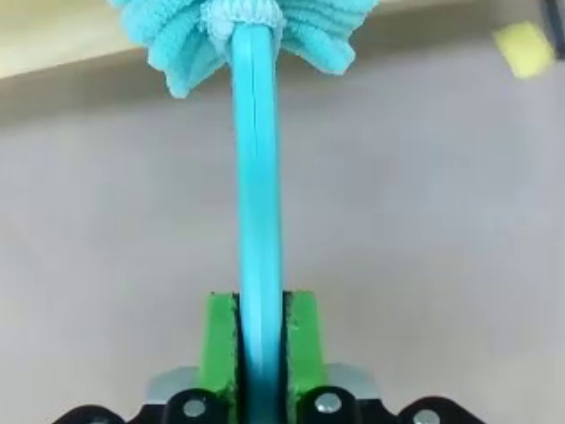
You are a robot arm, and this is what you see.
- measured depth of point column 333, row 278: 376 mm
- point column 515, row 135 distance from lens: 355 mm
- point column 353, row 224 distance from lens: 373 mm
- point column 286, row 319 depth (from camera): 135 mm
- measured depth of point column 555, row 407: 350 mm
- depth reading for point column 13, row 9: 240 mm
